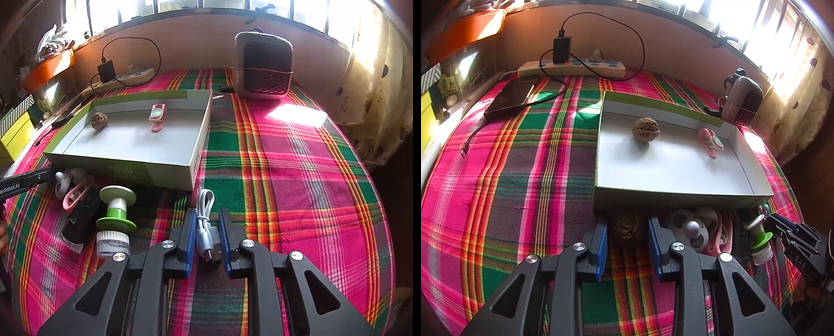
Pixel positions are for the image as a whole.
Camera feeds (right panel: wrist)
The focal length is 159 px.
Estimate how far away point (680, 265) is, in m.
0.066
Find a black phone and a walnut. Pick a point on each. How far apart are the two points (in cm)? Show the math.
Black phone: pixel (510, 99), depth: about 18.0 cm
Walnut: pixel (644, 129), depth: about 17.5 cm
Difference across the image: about 21.4 cm
Depth difference = 18.0 - 17.5 = 0.5 cm
Distance = sqrt(difference across the image^2 + depth difference^2) = sqrt(21.4^2 + 0.5^2) = 21.4 cm
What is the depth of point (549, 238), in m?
0.108
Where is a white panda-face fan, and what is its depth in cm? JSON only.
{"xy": [688, 230], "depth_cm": 11.3}
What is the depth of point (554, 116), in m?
0.191
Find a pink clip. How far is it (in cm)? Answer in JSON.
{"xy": [710, 142], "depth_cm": 21.4}
